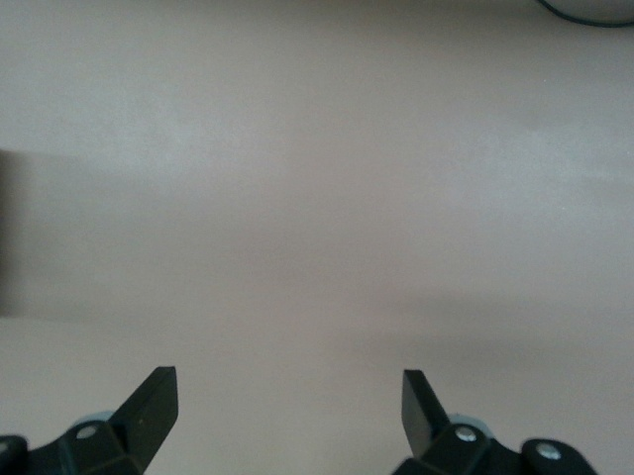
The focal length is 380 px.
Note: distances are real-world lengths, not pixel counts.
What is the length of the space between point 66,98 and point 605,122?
80.0 cm

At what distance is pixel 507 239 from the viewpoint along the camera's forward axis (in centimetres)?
57.9

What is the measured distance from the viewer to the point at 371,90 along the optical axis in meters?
0.566

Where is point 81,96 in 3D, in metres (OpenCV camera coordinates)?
(-0.354, -0.213, 0.566)

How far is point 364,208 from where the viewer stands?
0.581 m

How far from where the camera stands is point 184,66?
0.563 metres

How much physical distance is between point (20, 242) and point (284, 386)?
0.466 m

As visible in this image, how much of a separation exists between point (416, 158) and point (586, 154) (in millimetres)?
252

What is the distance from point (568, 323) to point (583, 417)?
0.153 m

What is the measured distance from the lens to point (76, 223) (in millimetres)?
583

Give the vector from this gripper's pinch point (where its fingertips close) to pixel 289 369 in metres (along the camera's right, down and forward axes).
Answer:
(-0.036, 0.146, 0.439)

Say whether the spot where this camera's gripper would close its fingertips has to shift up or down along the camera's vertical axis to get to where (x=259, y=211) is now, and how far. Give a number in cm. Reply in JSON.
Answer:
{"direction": "up", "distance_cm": 10.2}

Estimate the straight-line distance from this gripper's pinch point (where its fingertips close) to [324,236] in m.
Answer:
0.427

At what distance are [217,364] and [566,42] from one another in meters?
0.716

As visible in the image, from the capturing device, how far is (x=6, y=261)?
1.927 ft

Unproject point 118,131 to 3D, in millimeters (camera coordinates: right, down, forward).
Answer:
(-302, -162, 571)

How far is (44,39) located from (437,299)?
704mm

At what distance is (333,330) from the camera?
1.958 ft

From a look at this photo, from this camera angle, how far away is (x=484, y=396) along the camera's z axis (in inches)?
23.61

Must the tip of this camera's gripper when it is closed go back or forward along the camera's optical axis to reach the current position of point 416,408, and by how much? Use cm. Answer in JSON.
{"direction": "back", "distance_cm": 3.7}

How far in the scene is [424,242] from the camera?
584 mm

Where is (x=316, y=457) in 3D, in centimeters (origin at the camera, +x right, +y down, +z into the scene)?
(-0.5, 35.3, 61.4)
